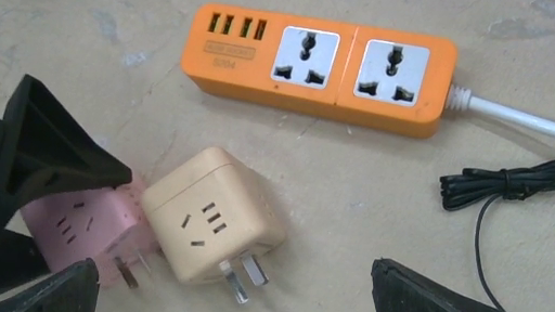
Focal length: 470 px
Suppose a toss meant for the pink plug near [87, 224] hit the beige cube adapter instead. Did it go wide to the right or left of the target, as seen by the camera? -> right
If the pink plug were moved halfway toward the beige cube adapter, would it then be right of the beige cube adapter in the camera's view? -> no
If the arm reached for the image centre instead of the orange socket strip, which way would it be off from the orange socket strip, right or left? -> left
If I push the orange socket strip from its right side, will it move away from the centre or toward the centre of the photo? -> toward the centre
